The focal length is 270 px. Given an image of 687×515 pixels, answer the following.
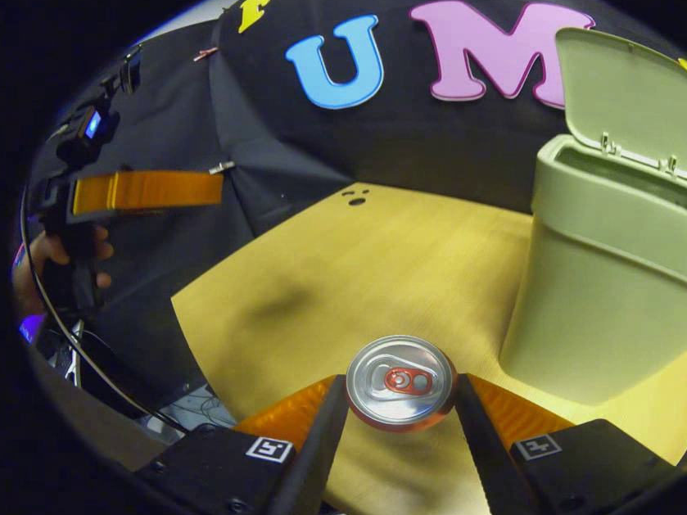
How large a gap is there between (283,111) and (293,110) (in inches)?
2.33

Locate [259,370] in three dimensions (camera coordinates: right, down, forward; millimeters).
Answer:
(-128, 177, 336)

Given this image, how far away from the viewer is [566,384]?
172 millimetres

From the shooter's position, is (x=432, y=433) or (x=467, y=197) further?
(x=467, y=197)

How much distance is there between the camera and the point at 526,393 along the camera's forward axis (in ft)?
0.683

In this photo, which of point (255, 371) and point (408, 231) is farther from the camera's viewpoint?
point (408, 231)

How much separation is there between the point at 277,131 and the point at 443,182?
25.65 inches

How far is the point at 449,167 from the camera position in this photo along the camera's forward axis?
583 millimetres

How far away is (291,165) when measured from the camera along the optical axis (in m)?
0.957

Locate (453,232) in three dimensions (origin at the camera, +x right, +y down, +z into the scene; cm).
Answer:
(22.6, -6.1, 51.7)

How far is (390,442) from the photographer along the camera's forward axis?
20.7cm

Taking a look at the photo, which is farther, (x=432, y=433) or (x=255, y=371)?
(x=255, y=371)

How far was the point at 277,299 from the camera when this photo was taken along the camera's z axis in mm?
465

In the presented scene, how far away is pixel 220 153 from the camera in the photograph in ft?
2.852

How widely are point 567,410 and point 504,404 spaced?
0.222m

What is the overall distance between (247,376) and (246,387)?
2.1 centimetres

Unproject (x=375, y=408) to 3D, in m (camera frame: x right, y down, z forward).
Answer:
(0.012, 0.086, 0.113)

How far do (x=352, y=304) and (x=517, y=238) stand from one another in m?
0.353

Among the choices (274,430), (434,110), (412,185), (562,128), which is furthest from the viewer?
(412,185)

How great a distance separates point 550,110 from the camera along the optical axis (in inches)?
11.22

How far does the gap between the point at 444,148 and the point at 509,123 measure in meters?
0.188

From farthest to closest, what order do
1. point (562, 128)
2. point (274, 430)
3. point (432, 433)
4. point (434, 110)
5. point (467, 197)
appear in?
point (467, 197) → point (434, 110) → point (562, 128) → point (432, 433) → point (274, 430)

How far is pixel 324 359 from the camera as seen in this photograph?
33.1 centimetres
